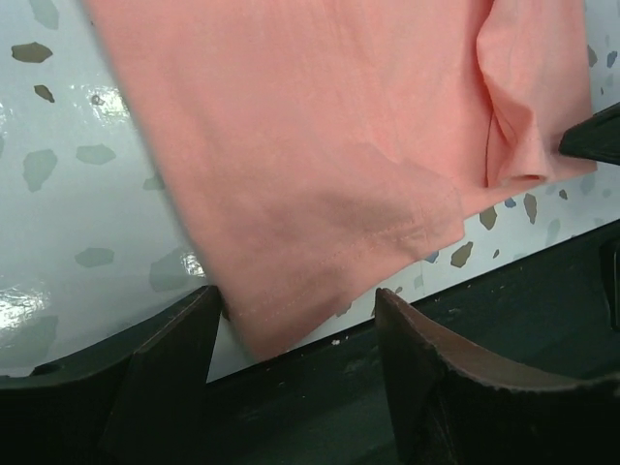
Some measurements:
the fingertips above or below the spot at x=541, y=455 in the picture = above
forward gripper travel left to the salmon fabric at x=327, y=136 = 6.3 cm
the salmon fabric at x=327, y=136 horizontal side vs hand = right
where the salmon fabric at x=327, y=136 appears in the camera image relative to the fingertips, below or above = above
